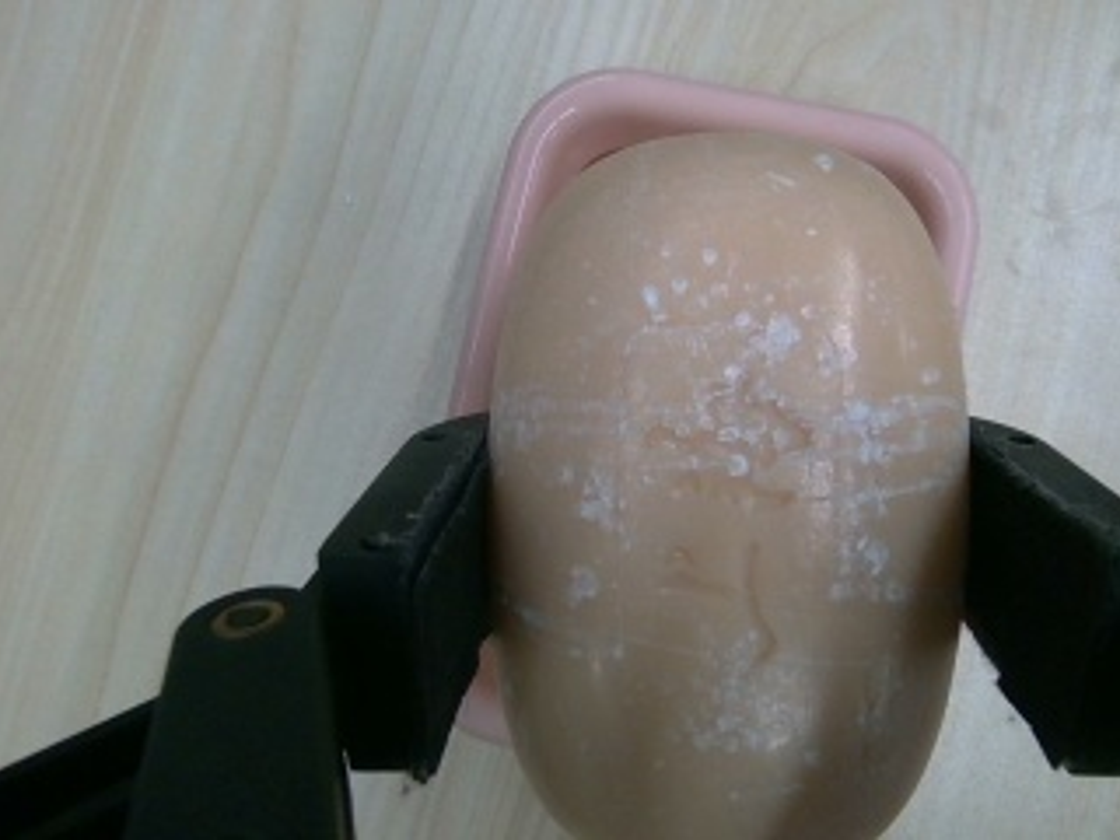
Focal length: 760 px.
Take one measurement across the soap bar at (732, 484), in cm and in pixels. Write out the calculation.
Actual size ≈ 5.1 cm
Edges: (495, 484), (964, 484)
Size in the image = 964 - 495 = 469 px
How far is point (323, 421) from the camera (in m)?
0.168
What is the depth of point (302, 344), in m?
0.169
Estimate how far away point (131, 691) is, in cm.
16.7
